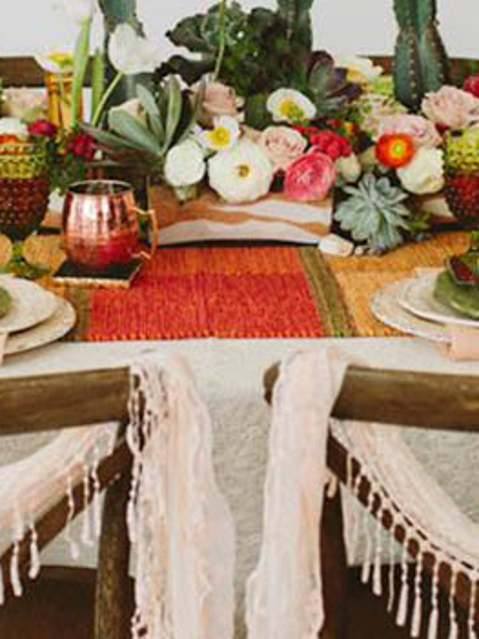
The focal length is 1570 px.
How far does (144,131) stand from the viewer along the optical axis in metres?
2.02

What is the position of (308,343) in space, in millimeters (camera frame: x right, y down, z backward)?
(75, 26, -1711)

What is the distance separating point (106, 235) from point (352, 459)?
0.65m

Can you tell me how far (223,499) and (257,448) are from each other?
0.17 meters

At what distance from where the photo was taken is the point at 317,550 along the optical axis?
139cm

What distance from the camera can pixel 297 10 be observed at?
7.63 ft

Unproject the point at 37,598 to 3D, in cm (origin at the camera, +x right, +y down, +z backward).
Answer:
(-22, 30, -169)

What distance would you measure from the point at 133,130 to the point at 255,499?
598 mm

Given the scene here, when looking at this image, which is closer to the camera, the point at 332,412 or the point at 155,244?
the point at 332,412

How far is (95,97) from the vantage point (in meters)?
2.15

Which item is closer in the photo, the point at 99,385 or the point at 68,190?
the point at 99,385

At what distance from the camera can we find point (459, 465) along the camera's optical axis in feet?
5.32

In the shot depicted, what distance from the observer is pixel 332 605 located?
141 centimetres

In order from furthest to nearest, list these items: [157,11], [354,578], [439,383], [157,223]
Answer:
[157,11]
[157,223]
[354,578]
[439,383]

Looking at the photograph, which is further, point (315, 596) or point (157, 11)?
point (157, 11)

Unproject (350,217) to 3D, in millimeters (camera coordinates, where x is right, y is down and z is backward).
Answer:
(145, -133, -2047)

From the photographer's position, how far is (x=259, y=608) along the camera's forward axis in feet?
4.67

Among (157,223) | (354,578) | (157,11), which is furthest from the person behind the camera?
(157,11)

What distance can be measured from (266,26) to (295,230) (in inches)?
12.3

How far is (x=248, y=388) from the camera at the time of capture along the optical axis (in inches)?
62.3

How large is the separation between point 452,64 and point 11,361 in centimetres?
136

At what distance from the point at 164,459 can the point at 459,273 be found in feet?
1.86

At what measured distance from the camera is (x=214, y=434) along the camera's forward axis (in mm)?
1596
